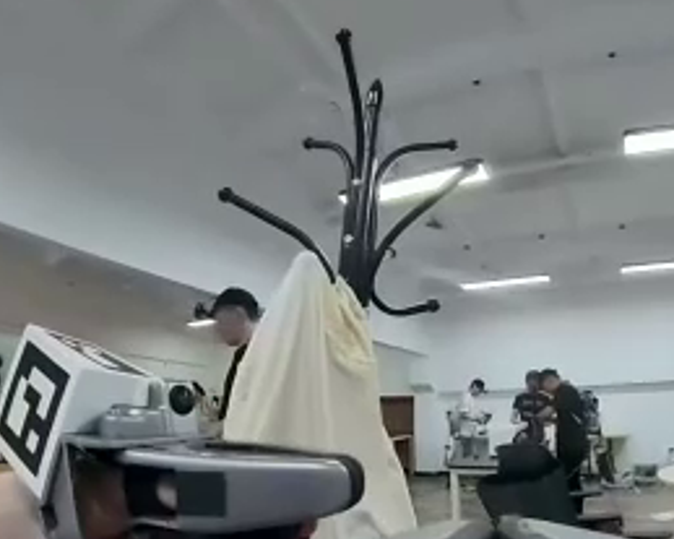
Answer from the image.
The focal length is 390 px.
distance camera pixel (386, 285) around 575.5 cm
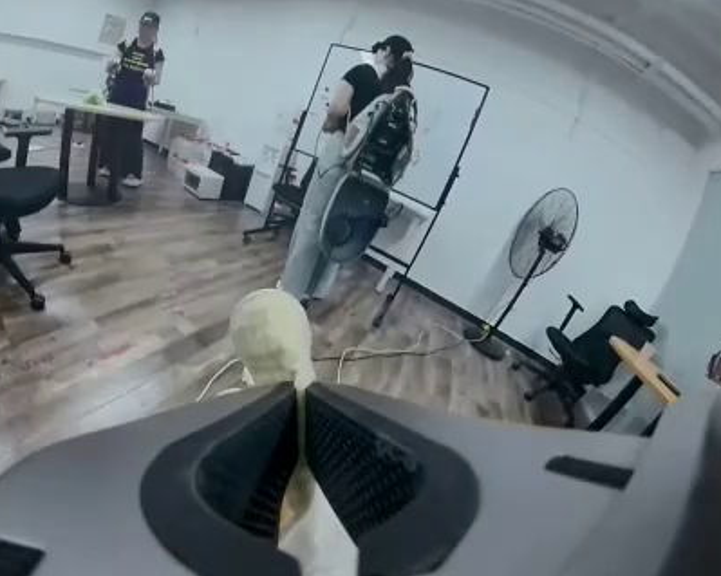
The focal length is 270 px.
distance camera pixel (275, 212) around 276.9 cm
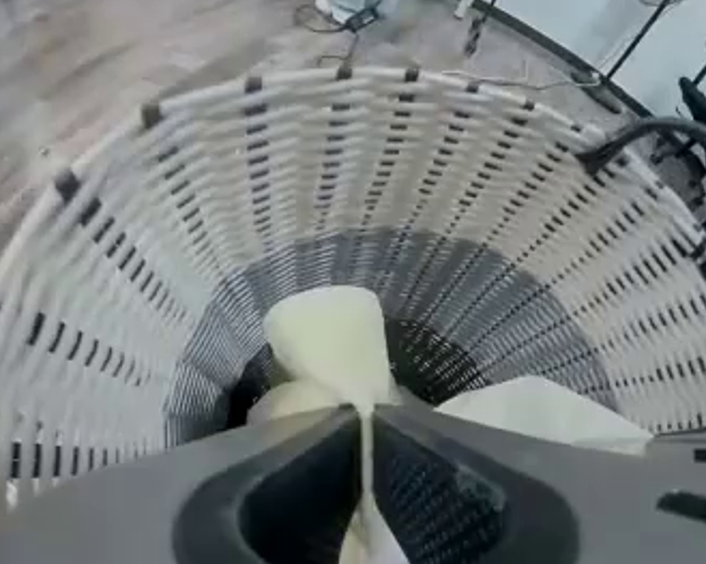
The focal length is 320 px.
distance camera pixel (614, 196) around 18.9 cm
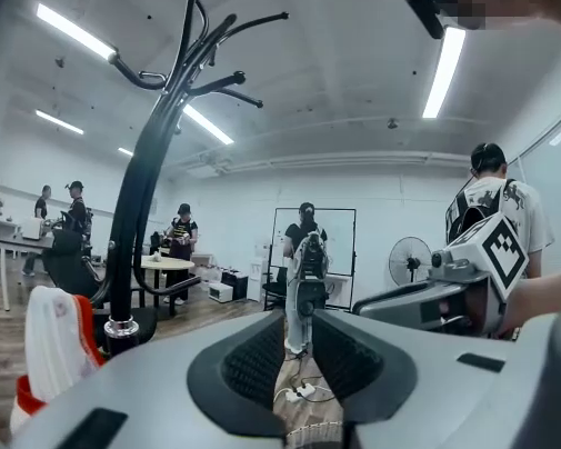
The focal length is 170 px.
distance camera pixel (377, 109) around 252.0 cm
